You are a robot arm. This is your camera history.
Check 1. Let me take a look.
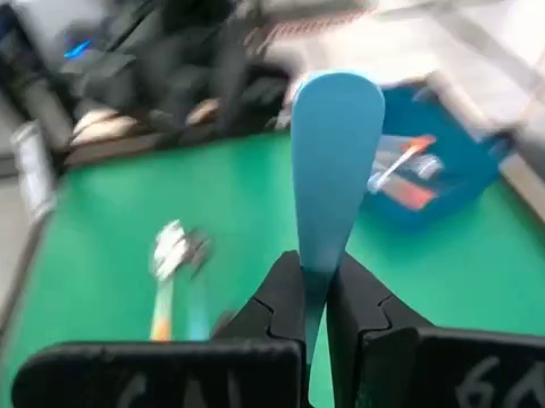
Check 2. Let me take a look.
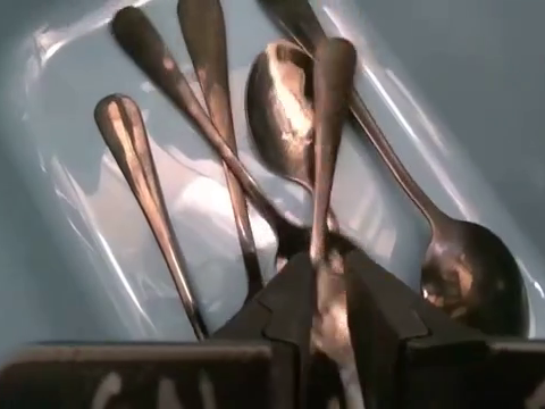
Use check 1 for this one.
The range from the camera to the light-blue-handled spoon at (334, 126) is 0.07 m.
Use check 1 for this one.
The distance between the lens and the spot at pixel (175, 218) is 0.60 m.
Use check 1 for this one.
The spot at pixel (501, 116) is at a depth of 2.04 m.
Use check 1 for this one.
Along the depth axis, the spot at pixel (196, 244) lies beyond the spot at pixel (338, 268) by 0.47 m.
